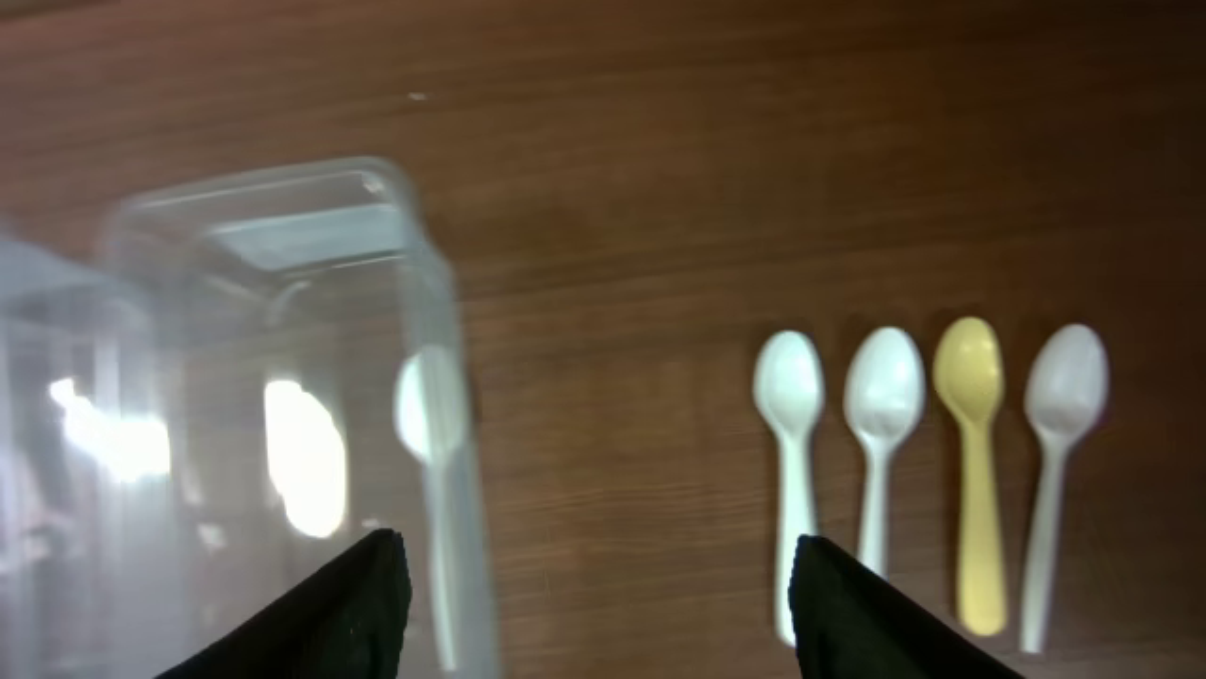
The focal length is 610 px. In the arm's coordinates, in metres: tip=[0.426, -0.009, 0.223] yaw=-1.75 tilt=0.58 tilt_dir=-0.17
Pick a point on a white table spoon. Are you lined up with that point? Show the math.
White table spoon: pixel (886, 380)
Where the gripper would land: (601, 471)
Error right in the picture: about 0.148 m
Error up in the picture: about 0.049 m
Picture right, in the arm's axes = (cos(yaw), sin(yaw)) = (cos(-1.75), sin(-1.75)) = (-0.178, -0.984)
Picture up, in the arm's axes = (-sin(yaw), cos(yaw)) = (0.984, -0.178)
Move = error right * picture right + error up * picture up = 0.148 * (-0.178, -0.984) + 0.049 * (0.984, -0.178) = (0.022, -0.154) m
Goal = tip + move = (0.426, -0.009) + (0.022, -0.154) = (0.448, -0.163) m
Distance to move = sqrt(0.022^2 + (-0.154)^2) = 0.156 m
Lined up (within 0.02 m)? 0.156 >= 0.02, so no
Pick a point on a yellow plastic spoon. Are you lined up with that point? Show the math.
Yellow plastic spoon: pixel (969, 380)
Where the gripper would land: (601, 471)
Error right in the picture: about 0.192 m
Error up in the picture: about 0.050 m
Picture right, in the arm's axes = (cos(yaw), sin(yaw)) = (cos(-1.75), sin(-1.75)) = (-0.178, -0.984)
Picture up, in the arm's axes = (-sin(yaw), cos(yaw)) = (0.984, -0.178)
Move = error right * picture right + error up * picture up = 0.192 * (-0.178, -0.984) + 0.050 * (0.984, -0.178) = (0.015, -0.198) m
Goal = tip + move = (0.426, -0.009) + (0.015, -0.198) = (0.441, -0.207) m
Distance to move = sqrt(0.015^2 + (-0.198)^2) = 0.199 m
Lined up (within 0.02 m)? 0.199 >= 0.02, so no
